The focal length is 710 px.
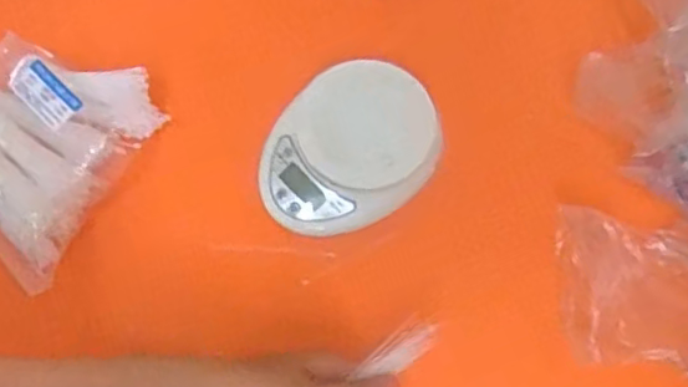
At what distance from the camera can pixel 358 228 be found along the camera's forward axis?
0.558 metres

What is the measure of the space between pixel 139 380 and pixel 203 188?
0.875ft

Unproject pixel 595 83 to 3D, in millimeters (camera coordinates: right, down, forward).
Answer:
(179, -78, 513)

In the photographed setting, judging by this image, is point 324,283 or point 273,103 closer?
point 324,283

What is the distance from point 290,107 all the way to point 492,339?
23.6cm

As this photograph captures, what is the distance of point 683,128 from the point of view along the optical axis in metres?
0.486

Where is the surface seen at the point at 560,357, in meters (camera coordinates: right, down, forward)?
(0.160, 0.122, 0.529)

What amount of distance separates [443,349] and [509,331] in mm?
51

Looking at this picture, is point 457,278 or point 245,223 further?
point 245,223

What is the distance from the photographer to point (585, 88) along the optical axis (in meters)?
0.520

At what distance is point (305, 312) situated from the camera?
1.784ft

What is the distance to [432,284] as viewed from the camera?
0.546 meters

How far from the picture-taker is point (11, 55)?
1.734 ft

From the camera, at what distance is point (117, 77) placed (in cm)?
55.4

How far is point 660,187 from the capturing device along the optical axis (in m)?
0.510

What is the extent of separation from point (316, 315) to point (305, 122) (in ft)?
0.490

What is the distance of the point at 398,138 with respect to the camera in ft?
1.786

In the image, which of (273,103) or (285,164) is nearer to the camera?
(285,164)

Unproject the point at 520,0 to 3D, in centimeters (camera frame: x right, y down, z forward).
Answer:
(15.4, -16.8, 62.6)

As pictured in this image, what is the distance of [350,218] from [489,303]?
123mm

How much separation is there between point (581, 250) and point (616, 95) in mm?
115
